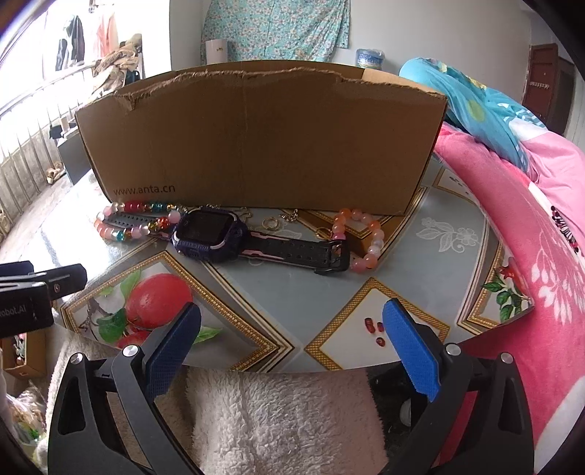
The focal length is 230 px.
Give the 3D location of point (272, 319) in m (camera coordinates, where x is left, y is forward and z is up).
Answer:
(0.010, 0.123, -0.045)

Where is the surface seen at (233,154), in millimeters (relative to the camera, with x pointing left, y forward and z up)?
(39, 147, 62)

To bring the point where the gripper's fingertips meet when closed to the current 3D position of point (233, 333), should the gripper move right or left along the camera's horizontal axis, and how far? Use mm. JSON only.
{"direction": "left", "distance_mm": 33}

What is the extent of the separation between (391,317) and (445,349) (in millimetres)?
39

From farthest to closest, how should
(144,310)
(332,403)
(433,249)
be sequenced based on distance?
(433,249) → (144,310) → (332,403)

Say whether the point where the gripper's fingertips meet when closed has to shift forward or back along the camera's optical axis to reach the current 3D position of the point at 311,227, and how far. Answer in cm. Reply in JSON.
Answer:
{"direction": "forward", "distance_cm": 4.6}

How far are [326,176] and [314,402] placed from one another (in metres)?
0.149

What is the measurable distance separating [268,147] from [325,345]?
0.424 feet

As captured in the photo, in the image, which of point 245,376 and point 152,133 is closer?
point 245,376

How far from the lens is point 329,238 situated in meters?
0.166

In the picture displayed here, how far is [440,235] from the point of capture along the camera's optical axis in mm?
162

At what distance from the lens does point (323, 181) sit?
16.4cm

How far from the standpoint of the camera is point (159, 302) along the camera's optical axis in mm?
123

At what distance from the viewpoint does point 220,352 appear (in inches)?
4.29

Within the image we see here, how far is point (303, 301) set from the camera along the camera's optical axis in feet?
0.431

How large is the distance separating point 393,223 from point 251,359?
15.6cm

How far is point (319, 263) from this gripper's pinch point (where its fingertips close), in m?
0.032

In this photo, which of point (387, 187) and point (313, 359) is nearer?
point (313, 359)

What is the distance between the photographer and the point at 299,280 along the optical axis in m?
0.141

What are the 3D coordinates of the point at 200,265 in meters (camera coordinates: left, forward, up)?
(0.061, 0.146, -0.016)

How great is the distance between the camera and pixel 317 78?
0.105 m

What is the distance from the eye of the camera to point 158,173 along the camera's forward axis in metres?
0.156

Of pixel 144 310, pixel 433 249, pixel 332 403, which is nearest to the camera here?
pixel 332 403

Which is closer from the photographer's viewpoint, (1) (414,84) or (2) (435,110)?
(2) (435,110)

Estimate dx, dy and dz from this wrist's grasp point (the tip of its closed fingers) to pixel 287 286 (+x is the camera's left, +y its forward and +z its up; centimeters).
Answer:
(0.3, 0.9, 0.9)

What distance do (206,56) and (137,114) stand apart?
2252mm

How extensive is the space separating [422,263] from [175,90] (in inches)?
8.34
